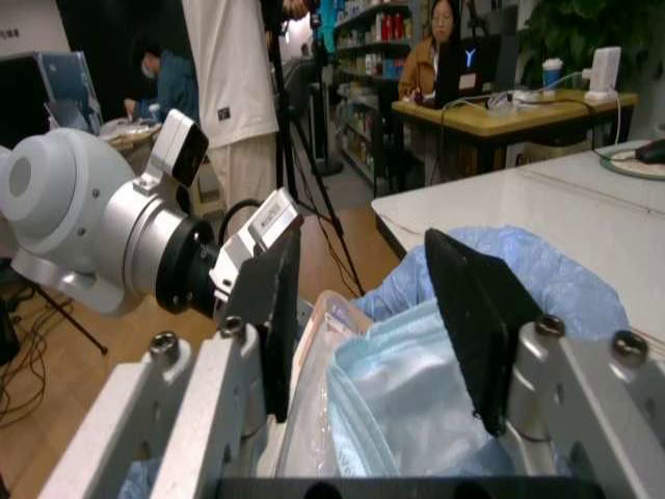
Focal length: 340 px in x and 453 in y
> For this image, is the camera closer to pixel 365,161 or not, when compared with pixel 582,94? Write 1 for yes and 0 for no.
0
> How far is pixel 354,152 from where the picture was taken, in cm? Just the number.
380
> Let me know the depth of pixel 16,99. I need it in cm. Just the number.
311
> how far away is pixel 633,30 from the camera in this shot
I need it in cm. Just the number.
212
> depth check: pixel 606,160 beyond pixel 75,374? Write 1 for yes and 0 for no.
0
